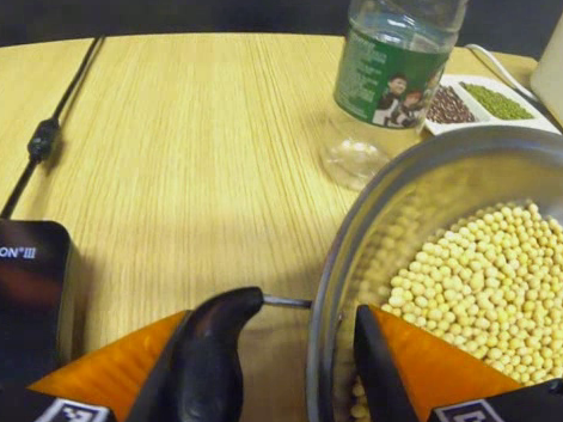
Operator: Hey, which is nearer the camera, the spot at 525,233 or the spot at 13,244?
Robot: the spot at 13,244
Operator: the pot seen at 524,196 vs the spot at 442,298, which is further away
Robot: the pot seen at 524,196
Operator: From this vantage point, how far off is the spot at 71,179? Don't use digits.
Robot: twenty-three centimetres
Operator: Which sits closer to the camera, the spot at 524,12 or the spot at 283,201, in this frame?
Robot: the spot at 283,201
Operator: Not the pixel distance, the real one: how far is the pot seen at 524,196 from the spot at 13,244? Don't use digits.
Robot: twenty-nine centimetres
Operator: In this picture, how far from the camera is the spot at 210,89? Don't use digits.
Robot: thirty-one centimetres
Operator: What is the true 3D distance from the spot at 71,179 to the spot at 524,12? Don't use digits.
Robot: sixty-four centimetres
